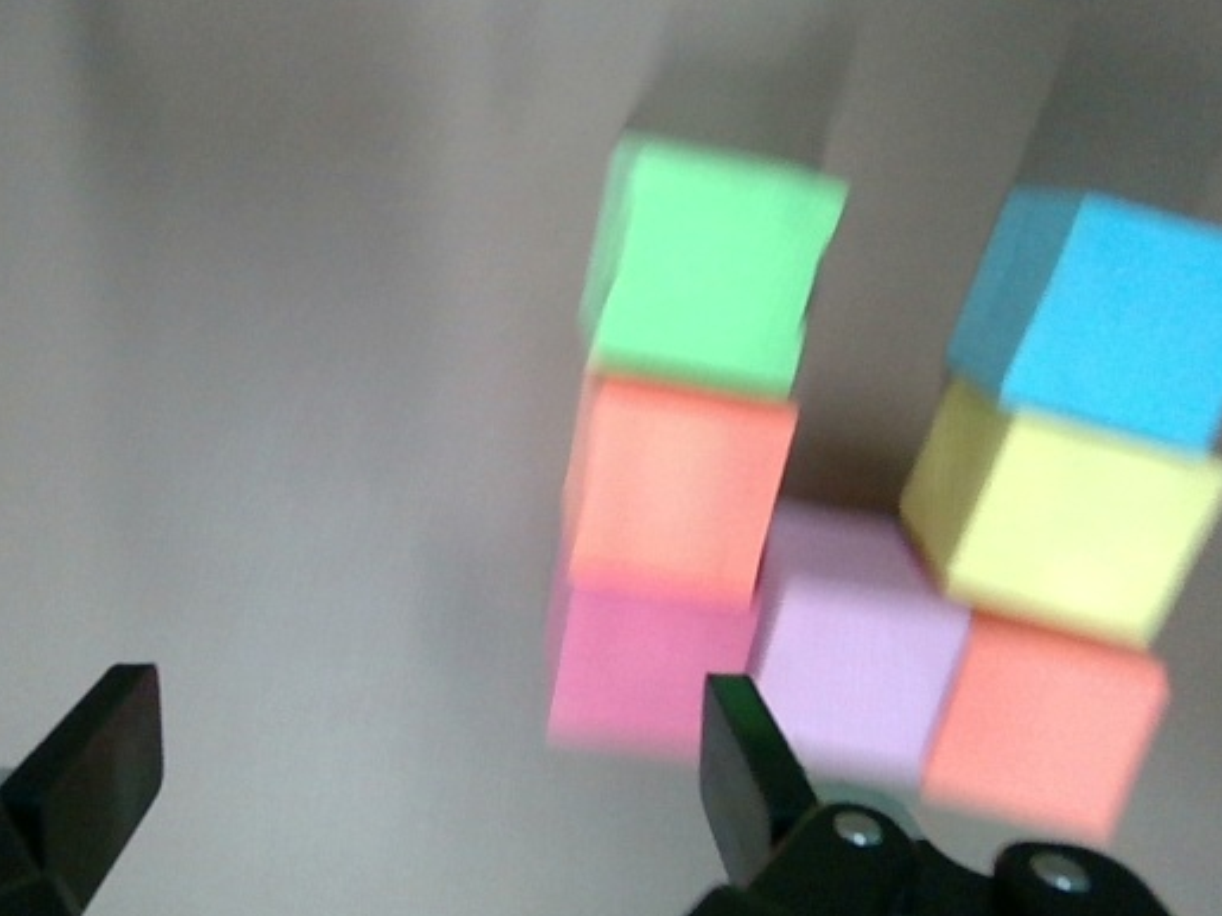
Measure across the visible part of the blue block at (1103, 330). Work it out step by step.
True size ≈ 6.1 cm
Edge pixels: (1082, 419), (1133, 204)
Size in the image = √((1133 − 1082)² + (419 − 204)²) = 221 px
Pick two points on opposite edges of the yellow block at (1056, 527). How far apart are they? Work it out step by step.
True size ≈ 6.2 cm
Edge pixels: (1030, 617), (1086, 428)
Size in the image = √((1086 − 1030)² + (617 − 428)²) = 197 px
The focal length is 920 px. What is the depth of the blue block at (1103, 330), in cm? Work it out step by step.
Distance from the camera = focal length × true size / size in the image = 920 × 6.1 / 221 = 25.4 cm
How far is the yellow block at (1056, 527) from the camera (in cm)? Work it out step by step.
Distance from the camera = focal length × true size / size in the image = 920 × 6.2 / 197 = 29.0 cm
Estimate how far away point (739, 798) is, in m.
0.13
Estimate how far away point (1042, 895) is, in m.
0.09
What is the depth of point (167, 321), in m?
0.33
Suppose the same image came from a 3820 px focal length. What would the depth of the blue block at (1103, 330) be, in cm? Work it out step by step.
Distance from the camera = focal length × true size / size in the image = 3820 × 6.1 / 221 = 105.4 cm
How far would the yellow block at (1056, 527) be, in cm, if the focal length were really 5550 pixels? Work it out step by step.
Distance from the camera = focal length × true size / size in the image = 5550 × 6.2 / 197 = 174.7 cm
